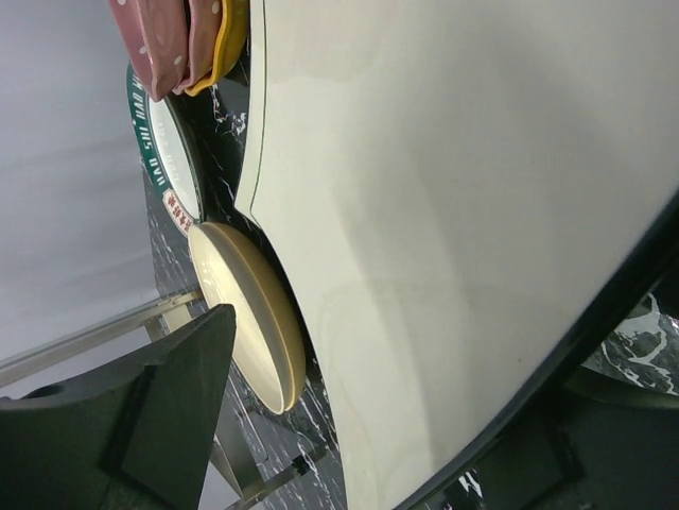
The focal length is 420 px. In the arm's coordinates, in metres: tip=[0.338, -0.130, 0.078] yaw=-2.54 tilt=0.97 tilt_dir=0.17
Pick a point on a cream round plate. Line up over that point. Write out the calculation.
Cream round plate: pixel (234, 273)
Where the gripper would land: (455, 258)
Gap right in the image: about -0.174 m
Gap up in the image: about -0.077 m
Image right, in the arm's axes = (cos(yaw), sin(yaw)) = (cos(-2.54), sin(-2.54)) = (-0.824, -0.566)
Image up, in the arm's axes = (-sin(yaw), cos(yaw)) = (0.566, -0.824)
Move = gap right * image right + gap up * image up = -0.174 * (-0.824, -0.566) + (-0.077) * (0.566, -0.824) = (0.100, 0.162) m
Goal = tip + move = (0.338, -0.130) + (0.100, 0.162) = (0.438, 0.032) m
Length of the move = sqrt(0.100^2 + 0.162^2) = 0.190 m
Lined up before moving (within 0.02 m)? 0.190 >= 0.02, so no
